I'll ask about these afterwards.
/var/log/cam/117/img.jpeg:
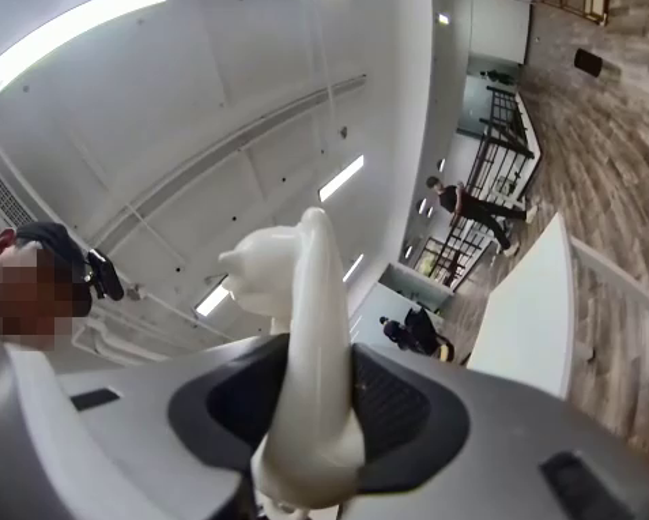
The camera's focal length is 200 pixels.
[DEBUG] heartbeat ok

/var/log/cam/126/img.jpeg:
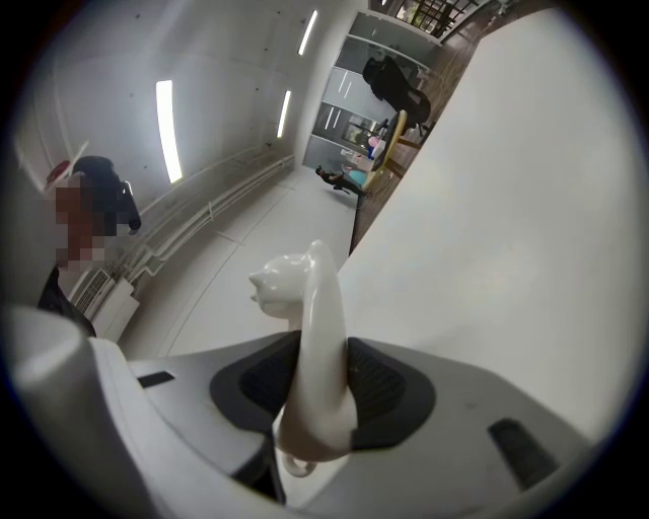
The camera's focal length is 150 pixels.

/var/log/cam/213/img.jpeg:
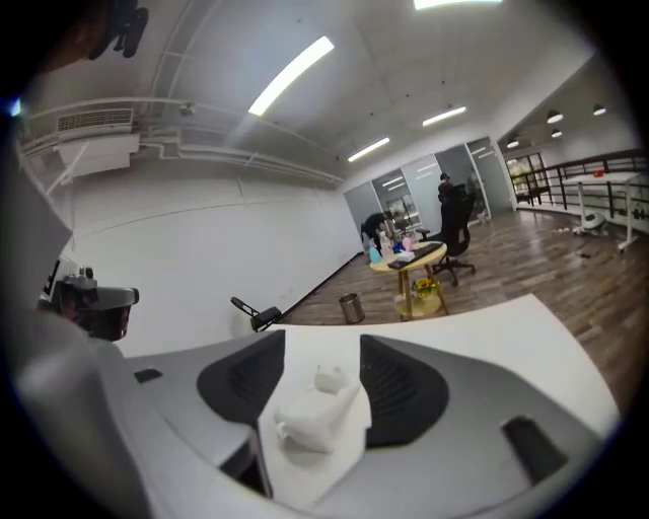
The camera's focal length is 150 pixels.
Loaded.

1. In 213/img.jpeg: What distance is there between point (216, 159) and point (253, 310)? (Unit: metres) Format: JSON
{"estimate_m": 2.33}
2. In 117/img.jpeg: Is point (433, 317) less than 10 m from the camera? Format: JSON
{"estimate": true}
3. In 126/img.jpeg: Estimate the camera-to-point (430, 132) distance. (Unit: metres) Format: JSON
{"estimate_m": 1.27}
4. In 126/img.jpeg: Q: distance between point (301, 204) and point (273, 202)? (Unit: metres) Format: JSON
{"estimate_m": 0.74}
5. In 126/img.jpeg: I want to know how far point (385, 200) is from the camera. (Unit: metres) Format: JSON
{"estimate_m": 2.52}
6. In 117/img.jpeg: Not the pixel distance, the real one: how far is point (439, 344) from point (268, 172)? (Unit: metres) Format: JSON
{"estimate_m": 3.32}
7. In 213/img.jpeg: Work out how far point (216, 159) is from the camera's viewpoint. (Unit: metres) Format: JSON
{"estimate_m": 1.75}
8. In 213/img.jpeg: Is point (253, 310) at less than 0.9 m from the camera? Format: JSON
{"estimate": false}
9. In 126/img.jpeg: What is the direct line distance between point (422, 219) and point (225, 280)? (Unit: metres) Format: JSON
{"estimate_m": 2.64}
